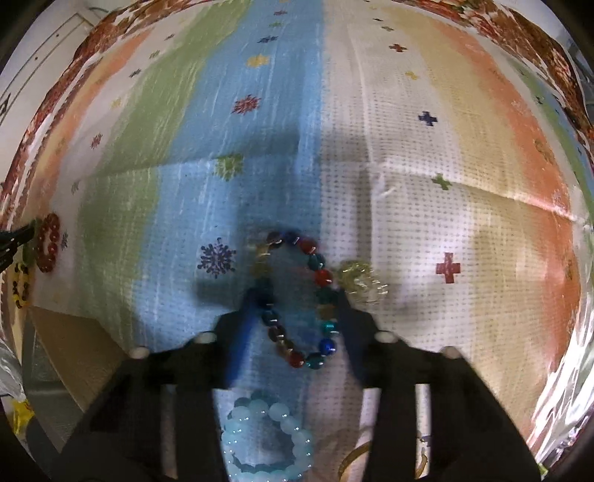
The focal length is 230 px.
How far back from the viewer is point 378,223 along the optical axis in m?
0.125

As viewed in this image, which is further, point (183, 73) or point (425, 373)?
point (183, 73)

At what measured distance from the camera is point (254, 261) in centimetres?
12.4

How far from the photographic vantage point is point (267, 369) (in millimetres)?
110

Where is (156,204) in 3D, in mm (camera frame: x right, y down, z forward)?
(-98, -25, 137)

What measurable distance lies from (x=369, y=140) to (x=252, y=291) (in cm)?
12.0

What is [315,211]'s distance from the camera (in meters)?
0.128

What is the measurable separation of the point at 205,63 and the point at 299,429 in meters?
0.322

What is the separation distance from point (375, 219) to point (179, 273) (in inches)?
4.76

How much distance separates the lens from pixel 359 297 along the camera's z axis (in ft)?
0.381

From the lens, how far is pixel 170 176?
0.463ft

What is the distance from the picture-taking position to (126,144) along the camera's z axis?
156 millimetres

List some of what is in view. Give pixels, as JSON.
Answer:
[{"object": "multicoloured bead bracelet", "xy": [319, 278]}, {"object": "pale blue bead bracelet", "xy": [267, 441]}, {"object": "gold bangle", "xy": [353, 460]}]

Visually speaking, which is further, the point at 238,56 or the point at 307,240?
the point at 238,56

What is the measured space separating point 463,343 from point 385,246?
3.34 inches

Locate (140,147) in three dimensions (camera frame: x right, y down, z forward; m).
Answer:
(-0.137, -0.082, 0.153)

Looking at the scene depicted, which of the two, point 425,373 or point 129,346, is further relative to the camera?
point 129,346

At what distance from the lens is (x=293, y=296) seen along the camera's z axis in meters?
0.119
